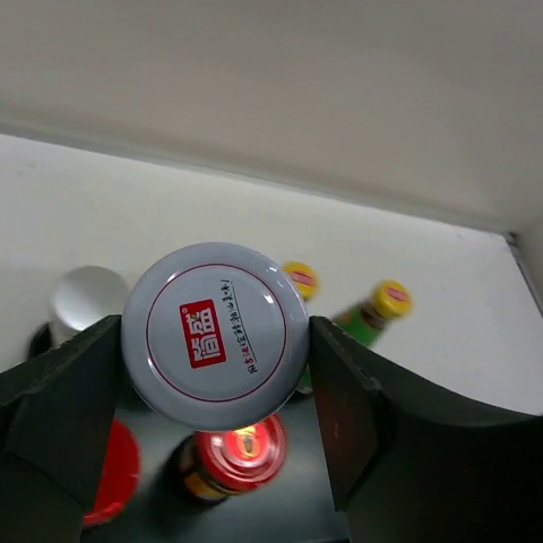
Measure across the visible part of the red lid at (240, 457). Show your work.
Real size ≈ 6.4 cm
Opposite edges: (205, 465), (286, 447)
Apparent size = √((286 - 205)² + (465 - 447)²) = 83 px
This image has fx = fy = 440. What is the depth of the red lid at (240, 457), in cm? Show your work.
Distance from the camera = focal length × real size / apparent size = 440 × 6.4 / 83 = 33.9 cm
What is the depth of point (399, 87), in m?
0.56
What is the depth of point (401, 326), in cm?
60.5
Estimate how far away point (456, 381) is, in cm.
58.2
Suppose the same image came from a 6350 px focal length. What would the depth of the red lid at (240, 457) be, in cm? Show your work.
Distance from the camera = focal length × real size / apparent size = 6350 × 6.4 / 83 = 489.6 cm
